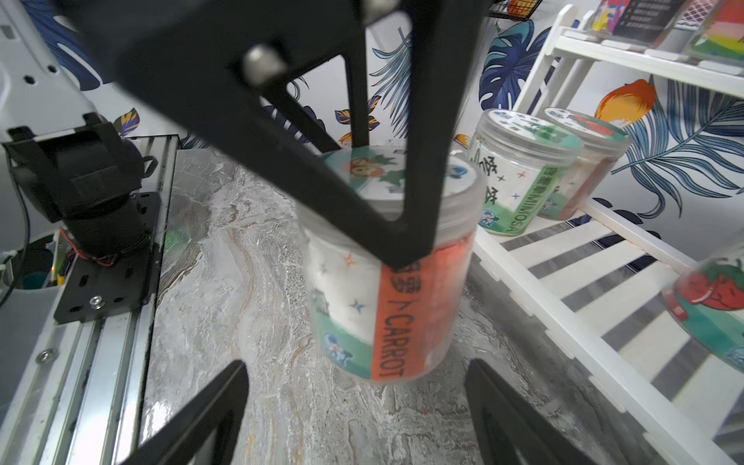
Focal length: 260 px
Q: Is my end effector aligned on the seed container seen at <382, 314> inside 40 millimeters?
A: yes
Q: Fingertips: closer than 300 millimeters to the mimosa jar seen at <519, 182>?
A: yes
